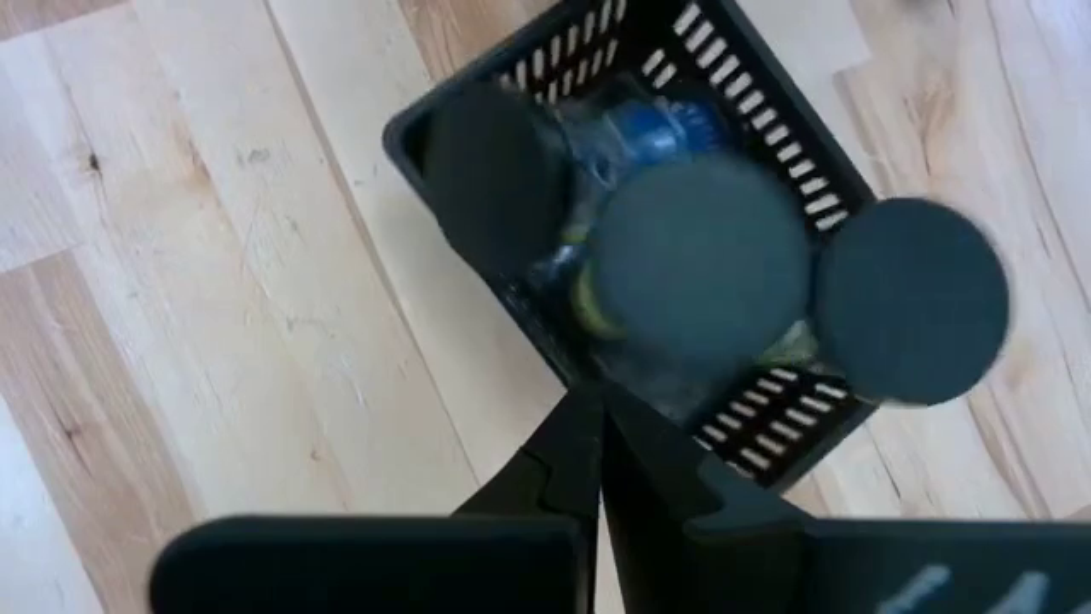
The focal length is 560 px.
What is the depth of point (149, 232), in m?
0.20
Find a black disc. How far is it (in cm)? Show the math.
Pixel: (911, 290)
Edges: (912, 200), (912, 401)
Apparent span = 401 − 200 = 201 px
True span ≈ 4.3 cm
Distance = focal length × true span / apparent span = 560 × 4.3 / 201 = 12.0 cm
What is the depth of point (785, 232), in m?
0.12
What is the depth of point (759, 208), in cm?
11.6
